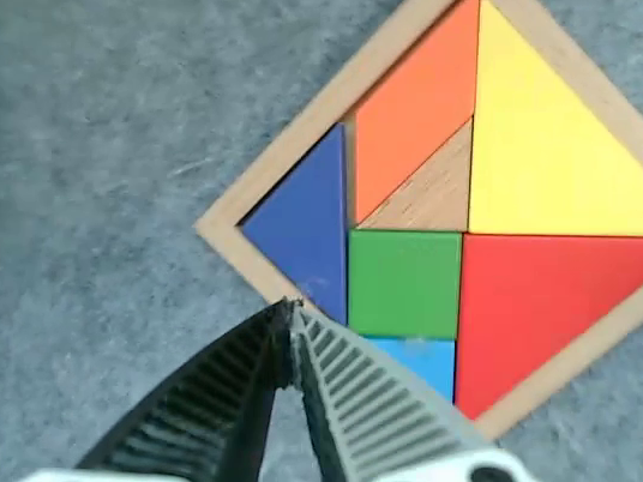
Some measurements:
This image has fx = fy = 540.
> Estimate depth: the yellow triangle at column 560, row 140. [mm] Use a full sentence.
The camera sees the yellow triangle at column 560, row 140 at a depth of 160 millimetres.
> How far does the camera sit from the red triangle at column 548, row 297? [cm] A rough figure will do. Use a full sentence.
The distance from the camera to the red triangle at column 548, row 297 is 17 centimetres.
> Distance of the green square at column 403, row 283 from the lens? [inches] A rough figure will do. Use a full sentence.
In camera coordinates, the green square at column 403, row 283 has a depth of 7 inches.
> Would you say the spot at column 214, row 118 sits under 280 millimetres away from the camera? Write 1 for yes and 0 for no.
1
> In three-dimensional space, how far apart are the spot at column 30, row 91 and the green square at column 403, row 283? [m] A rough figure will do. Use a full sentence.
Measured in 3D, the distance from the spot at column 30, row 91 to the green square at column 403, row 283 is 0.14 metres.
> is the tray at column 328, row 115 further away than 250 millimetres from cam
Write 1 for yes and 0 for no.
0
